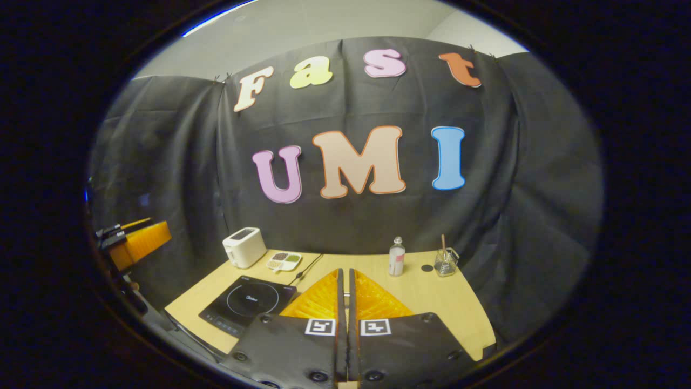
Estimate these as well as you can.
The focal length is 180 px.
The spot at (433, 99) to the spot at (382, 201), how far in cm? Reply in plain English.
Around 59.1cm.
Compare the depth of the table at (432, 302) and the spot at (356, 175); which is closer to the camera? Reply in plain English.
It's the table at (432, 302).
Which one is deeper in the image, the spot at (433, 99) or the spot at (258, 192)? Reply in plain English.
That's the spot at (258, 192).
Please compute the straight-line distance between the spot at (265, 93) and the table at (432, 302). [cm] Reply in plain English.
It comes to 129.4cm.
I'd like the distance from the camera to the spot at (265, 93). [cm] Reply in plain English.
Approximately 68.7cm.
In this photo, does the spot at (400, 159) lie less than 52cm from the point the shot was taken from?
No
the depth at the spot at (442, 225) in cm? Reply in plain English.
Around 72.5cm.
